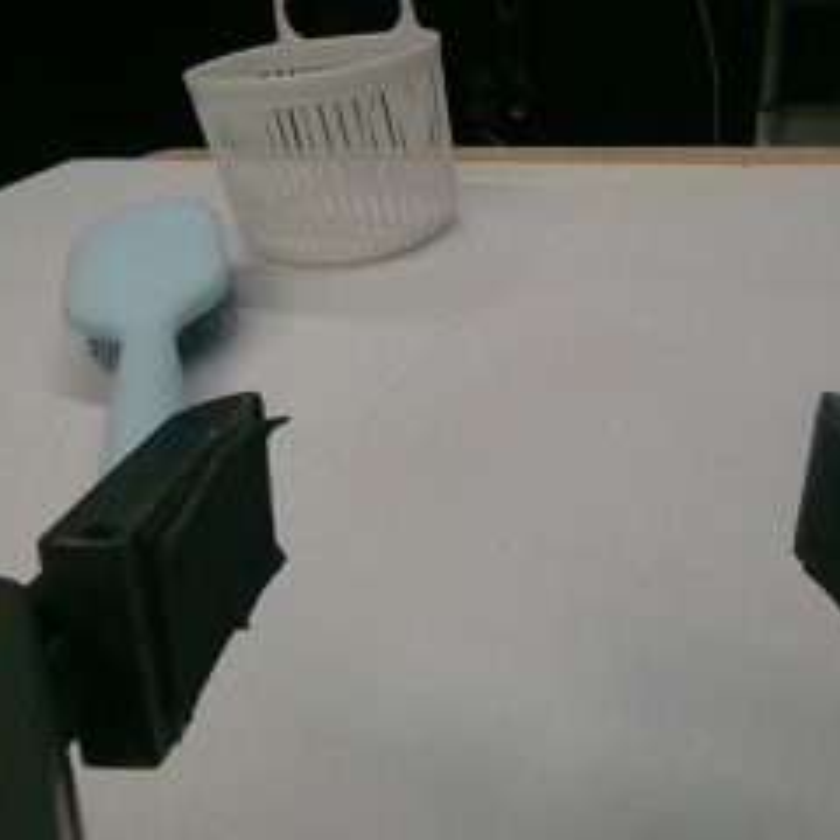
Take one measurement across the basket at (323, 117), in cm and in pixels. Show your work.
Physical span ≈ 11.7 cm
Opposite edges: (211, 144), (444, 115)
Apparent span = √((444 − 211)² + (144 − 115)²) = 235 px
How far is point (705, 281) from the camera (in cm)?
31.8
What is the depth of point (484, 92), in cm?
172.6
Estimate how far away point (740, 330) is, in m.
0.28
